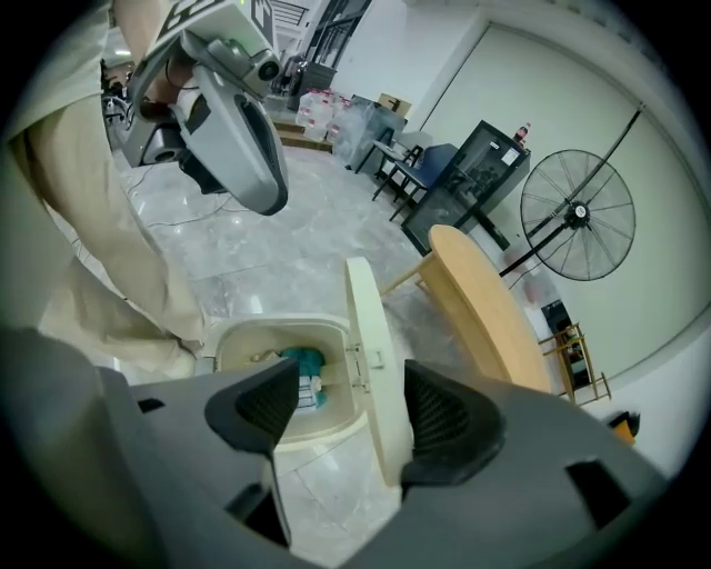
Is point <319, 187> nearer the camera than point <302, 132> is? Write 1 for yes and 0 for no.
1
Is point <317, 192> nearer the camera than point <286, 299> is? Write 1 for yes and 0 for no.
0
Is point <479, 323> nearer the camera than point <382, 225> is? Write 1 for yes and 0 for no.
1
